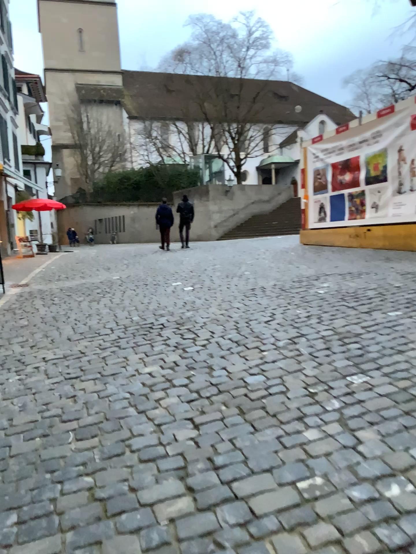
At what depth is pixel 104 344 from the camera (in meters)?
4.42

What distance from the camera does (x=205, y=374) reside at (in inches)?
134

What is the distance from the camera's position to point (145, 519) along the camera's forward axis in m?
1.90

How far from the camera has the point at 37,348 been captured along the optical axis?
14.7 feet

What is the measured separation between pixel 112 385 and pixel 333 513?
196cm

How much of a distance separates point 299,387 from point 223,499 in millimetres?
1212

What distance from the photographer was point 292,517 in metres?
1.83

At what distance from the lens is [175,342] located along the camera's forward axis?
4.24 m

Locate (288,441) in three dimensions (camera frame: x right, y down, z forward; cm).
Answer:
(42, 89, 239)

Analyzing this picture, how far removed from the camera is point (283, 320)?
4535mm

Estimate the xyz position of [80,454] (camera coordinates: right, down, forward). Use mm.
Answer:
(-681, 986, 2461)

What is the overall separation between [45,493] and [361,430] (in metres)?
1.61

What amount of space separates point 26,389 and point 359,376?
7.97ft

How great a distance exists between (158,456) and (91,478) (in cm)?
34

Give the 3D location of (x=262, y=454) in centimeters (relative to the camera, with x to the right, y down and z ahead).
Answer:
(28, 92, 229)

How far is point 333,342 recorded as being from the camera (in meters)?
3.81

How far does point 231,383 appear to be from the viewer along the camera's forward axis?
3211 millimetres

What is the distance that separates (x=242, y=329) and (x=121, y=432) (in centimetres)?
198
